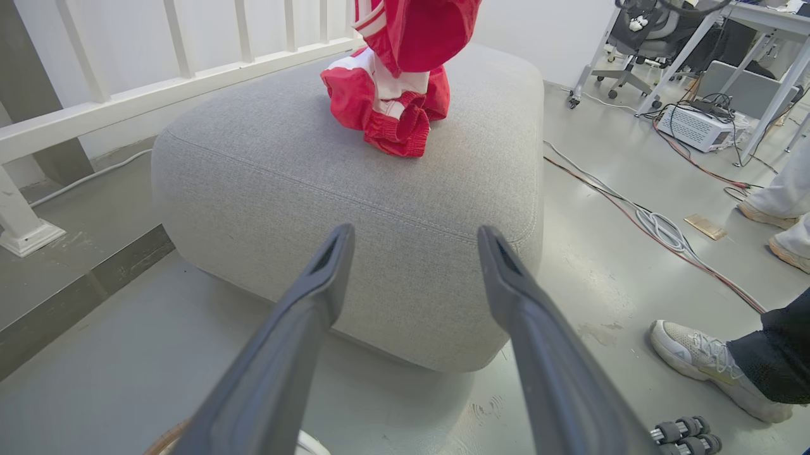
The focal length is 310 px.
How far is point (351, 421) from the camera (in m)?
0.450
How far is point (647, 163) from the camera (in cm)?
148.3
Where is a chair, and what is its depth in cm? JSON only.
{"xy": [639, 38], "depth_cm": 194.6}
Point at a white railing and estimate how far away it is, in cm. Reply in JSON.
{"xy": [190, 83], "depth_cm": 67.2}
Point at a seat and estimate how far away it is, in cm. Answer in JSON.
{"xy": [316, 184], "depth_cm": 34.5}
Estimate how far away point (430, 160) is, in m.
0.375
